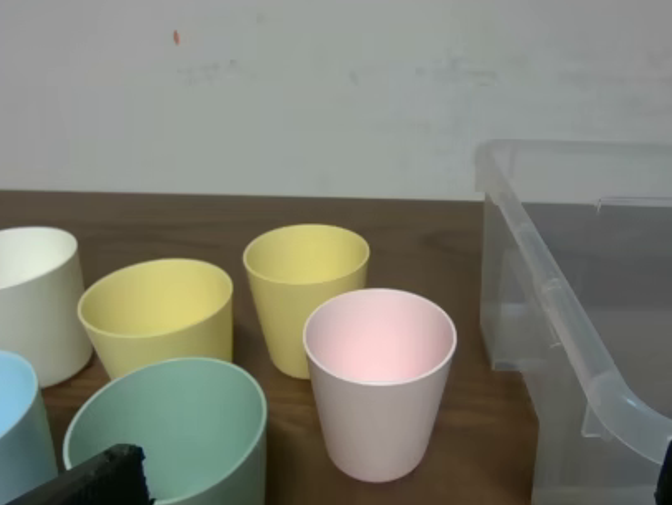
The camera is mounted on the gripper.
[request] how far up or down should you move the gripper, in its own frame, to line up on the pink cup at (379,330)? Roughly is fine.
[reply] down by 3 in
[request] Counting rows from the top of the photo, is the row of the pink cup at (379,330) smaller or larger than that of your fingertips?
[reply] smaller
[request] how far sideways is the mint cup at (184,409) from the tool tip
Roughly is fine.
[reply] left by 4 in
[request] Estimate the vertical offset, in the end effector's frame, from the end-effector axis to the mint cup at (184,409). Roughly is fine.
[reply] down by 4 in
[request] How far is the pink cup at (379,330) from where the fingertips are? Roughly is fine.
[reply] 8 in
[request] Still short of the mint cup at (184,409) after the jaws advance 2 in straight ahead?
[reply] yes
